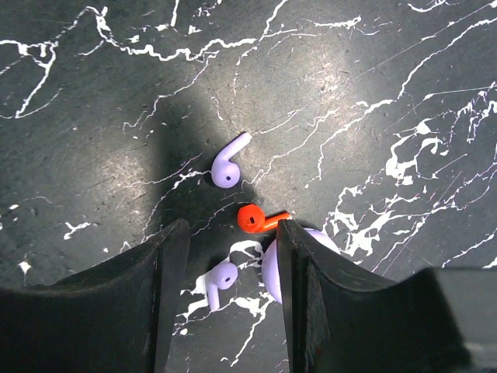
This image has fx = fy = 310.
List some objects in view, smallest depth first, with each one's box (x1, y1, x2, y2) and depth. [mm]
- purple earbud: [211, 132, 252, 188], 162 mm
- purple earbud: [206, 262, 238, 311], 177 mm
- orange earbud: [238, 204, 291, 233], 181 mm

